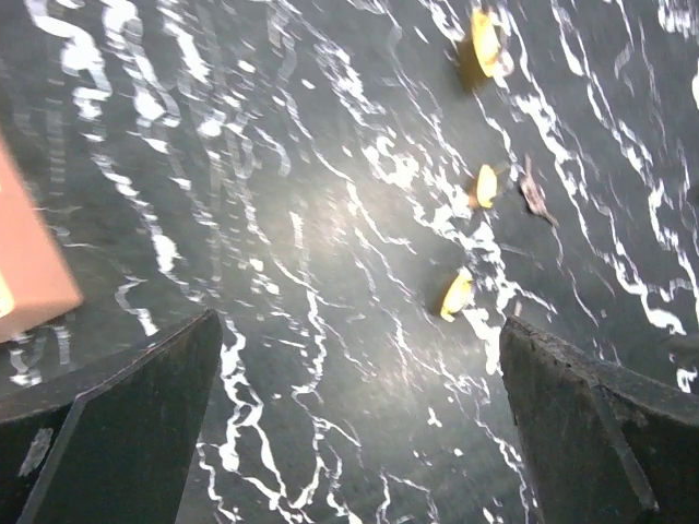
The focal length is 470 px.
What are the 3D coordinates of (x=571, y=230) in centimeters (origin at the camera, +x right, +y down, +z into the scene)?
(18.8, -2.6, 39.2)

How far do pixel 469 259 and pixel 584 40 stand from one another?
0.715ft

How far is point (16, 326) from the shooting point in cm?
31.5

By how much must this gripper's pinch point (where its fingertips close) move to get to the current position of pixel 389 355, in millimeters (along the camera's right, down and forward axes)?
(29, 54, 222)

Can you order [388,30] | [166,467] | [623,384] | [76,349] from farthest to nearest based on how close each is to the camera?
[388,30] > [76,349] > [166,467] > [623,384]

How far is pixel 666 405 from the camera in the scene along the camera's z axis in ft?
0.24

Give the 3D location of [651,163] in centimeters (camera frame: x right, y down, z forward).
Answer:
(26.4, -8.6, 40.2)

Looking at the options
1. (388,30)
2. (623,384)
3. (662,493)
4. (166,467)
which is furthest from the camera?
(388,30)

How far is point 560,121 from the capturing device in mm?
395

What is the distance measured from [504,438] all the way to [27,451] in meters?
0.38

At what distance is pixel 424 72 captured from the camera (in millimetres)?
384

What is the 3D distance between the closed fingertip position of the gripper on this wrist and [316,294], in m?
0.22

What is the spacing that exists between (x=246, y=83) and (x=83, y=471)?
1.115ft

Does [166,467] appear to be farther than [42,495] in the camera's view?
Yes

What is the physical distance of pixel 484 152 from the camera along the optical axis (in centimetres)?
38.7

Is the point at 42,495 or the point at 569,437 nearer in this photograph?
the point at 42,495

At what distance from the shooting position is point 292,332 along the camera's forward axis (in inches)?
14.36

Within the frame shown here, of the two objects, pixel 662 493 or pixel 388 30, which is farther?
pixel 388 30

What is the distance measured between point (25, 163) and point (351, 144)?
24.1cm

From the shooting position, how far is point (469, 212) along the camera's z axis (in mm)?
383

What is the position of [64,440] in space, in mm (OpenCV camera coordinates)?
(-45, 28, 75)

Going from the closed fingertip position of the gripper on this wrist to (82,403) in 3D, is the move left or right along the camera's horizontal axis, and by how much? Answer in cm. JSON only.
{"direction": "left", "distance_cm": 4.7}

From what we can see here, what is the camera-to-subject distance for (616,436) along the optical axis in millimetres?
79

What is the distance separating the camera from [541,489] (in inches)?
4.45

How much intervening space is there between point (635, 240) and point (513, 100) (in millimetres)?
160

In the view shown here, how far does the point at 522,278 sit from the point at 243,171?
24.0 cm

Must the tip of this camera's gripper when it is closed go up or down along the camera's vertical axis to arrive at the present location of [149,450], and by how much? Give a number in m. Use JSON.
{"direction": "down", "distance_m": 0.022}
